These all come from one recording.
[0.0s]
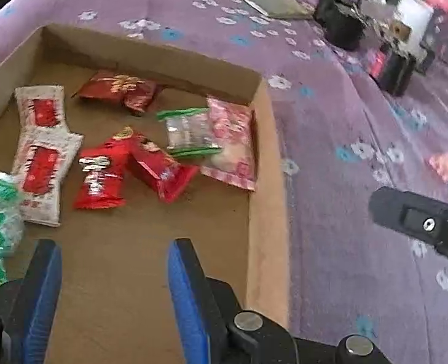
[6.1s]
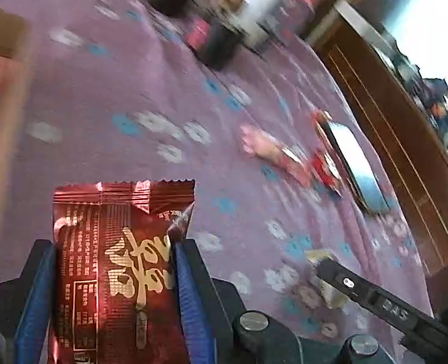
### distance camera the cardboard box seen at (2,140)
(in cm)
The camera sees the cardboard box seen at (2,140) at a depth of 16.5 cm.

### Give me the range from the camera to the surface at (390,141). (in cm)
Along the camera's viewing axis, the surface at (390,141) is 116.6 cm out.

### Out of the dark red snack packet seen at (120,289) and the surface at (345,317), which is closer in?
Between the dark red snack packet seen at (120,289) and the surface at (345,317), the lens is nearest to the dark red snack packet seen at (120,289).

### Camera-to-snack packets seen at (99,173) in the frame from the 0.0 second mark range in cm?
The range from the camera to the snack packets seen at (99,173) in the frame from the 0.0 second mark is 21.9 cm.

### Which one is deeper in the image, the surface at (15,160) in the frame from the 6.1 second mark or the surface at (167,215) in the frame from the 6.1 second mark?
Of the surface at (167,215) in the frame from the 6.1 second mark and the surface at (15,160) in the frame from the 6.1 second mark, the more remote from the camera is the surface at (15,160) in the frame from the 6.1 second mark.

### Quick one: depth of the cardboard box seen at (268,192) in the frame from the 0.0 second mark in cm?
From where the picture was taken, the cardboard box seen at (268,192) in the frame from the 0.0 second mark is about 25.0 cm away.

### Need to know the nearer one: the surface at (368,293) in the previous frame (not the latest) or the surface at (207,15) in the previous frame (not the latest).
Comparing the surface at (368,293) in the previous frame (not the latest) with the surface at (207,15) in the previous frame (not the latest), the nearer to the camera is the surface at (368,293) in the previous frame (not the latest).

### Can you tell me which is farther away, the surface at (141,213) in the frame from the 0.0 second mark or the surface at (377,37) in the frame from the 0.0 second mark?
Between the surface at (377,37) in the frame from the 0.0 second mark and the surface at (141,213) in the frame from the 0.0 second mark, the one that lies farther from the camera is the surface at (377,37) in the frame from the 0.0 second mark.

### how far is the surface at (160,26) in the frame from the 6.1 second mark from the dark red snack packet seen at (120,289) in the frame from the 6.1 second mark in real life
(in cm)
From the dark red snack packet seen at (120,289) in the frame from the 6.1 second mark to the surface at (160,26) in the frame from the 6.1 second mark it is 39.6 cm.

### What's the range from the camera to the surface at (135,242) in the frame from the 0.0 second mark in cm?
In camera coordinates, the surface at (135,242) in the frame from the 0.0 second mark has a depth of 21.6 cm.

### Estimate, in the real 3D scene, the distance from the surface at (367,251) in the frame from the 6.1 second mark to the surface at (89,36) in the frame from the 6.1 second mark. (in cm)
In the real scene, the surface at (367,251) in the frame from the 6.1 second mark and the surface at (89,36) in the frame from the 6.1 second mark are separated by 40.3 cm, point to point.

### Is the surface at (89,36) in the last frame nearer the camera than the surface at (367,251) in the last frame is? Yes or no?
yes

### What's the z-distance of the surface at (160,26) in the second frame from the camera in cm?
The surface at (160,26) in the second frame lies at roughly 43.8 cm from the camera.

